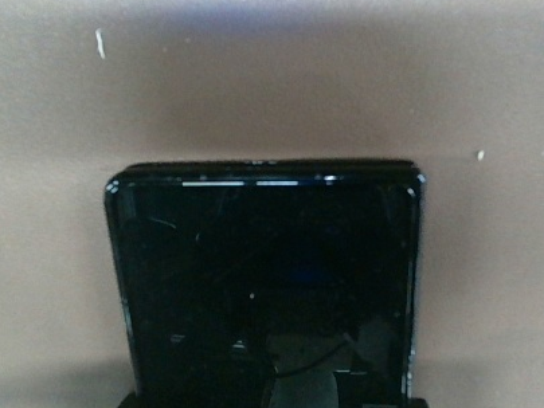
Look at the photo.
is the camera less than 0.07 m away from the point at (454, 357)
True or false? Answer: false
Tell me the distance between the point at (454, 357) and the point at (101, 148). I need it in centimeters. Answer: 10.8 cm
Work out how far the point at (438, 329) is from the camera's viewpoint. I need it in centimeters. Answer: 13.8 cm
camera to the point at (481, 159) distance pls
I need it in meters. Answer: 0.122 m
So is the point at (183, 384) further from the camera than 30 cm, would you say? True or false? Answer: false
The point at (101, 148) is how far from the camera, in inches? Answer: 4.9 in
